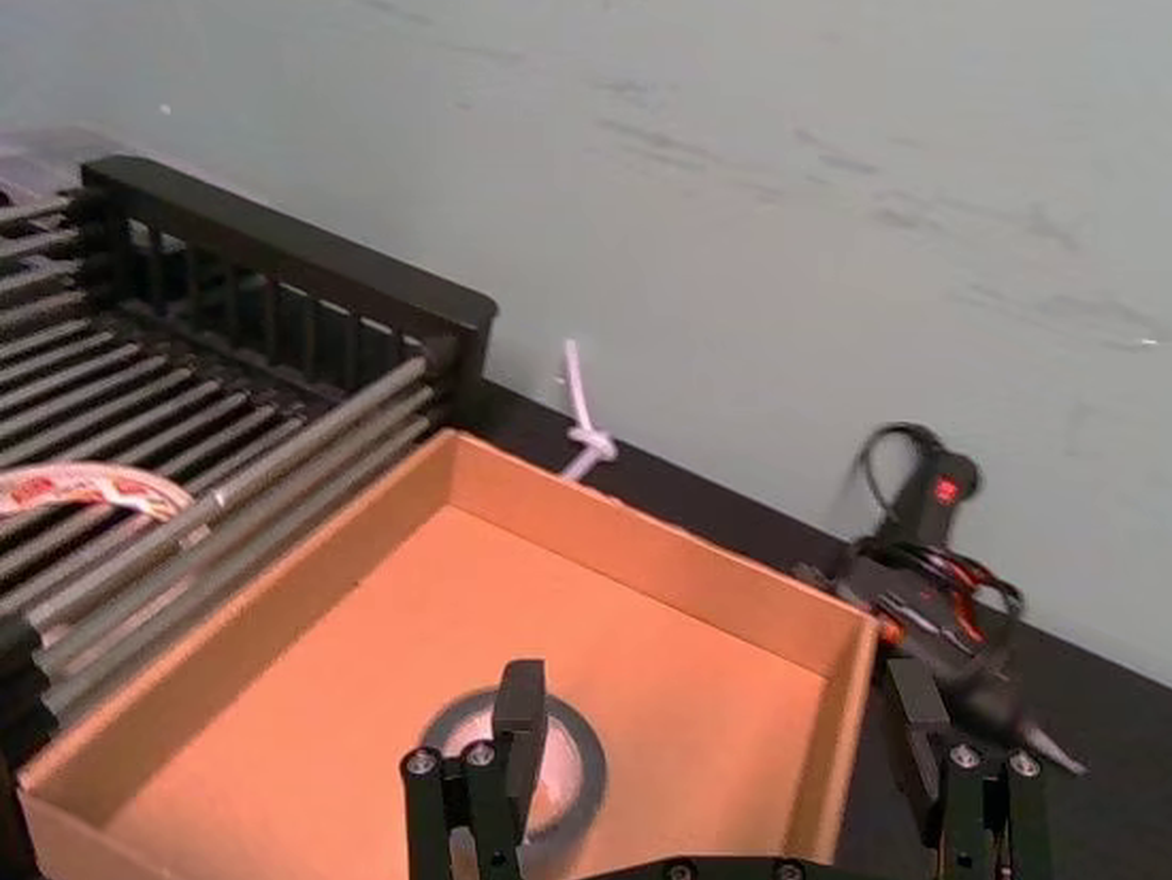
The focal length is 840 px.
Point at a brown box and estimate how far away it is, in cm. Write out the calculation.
Pixel: (224, 795)
Edges: (53, 744), (852, 611)
Apparent size = √((852 − 53)² + (744 − 611)²) = 810 px
Real size ≈ 26.2 cm
Distance = focal length × real size ÷ apparent size = 840 × 26.2 ÷ 810 = 27.2 cm
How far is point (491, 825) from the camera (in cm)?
14.4
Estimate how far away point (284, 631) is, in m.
0.291
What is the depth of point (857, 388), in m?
0.409
